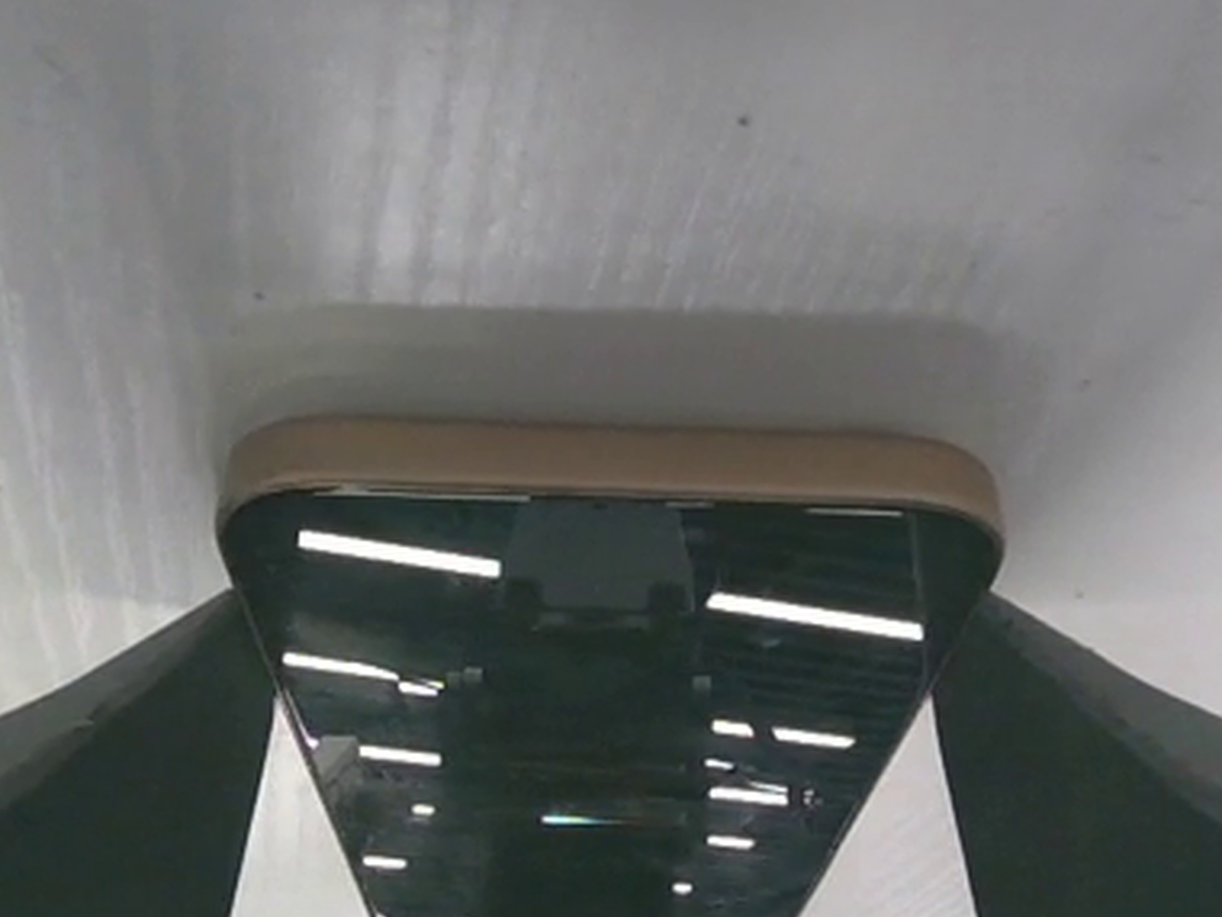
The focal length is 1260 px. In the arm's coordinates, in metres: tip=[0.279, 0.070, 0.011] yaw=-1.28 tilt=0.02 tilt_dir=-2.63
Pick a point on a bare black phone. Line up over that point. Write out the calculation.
Bare black phone: pixel (593, 706)
Spot straight below the gripper: (600, 609)
Error right in the picture: about -0.001 m
Error up in the picture: about -0.007 m
Picture right, in the arm's axes = (cos(yaw), sin(yaw)) = (cos(-1.28), sin(-1.28)) = (0.287, -0.958)
Picture up, in the arm's axes = (-sin(yaw), cos(yaw)) = (0.958, 0.287)
Move = error right * picture right + error up * picture up = -0.001 * (0.287, -0.958) + (-0.007) * (0.958, 0.287) = (-0.007, -0.001) m
Target = tip + move = (0.279, 0.070) + (-0.007, -0.001) = (0.272, 0.069) m
Distance to move = sqrt((-0.007)^2 + (-0.001)^2) = 0.007 m
Lined up to begin with (within 0.02 m)? 0.007 < 0.02, so yes
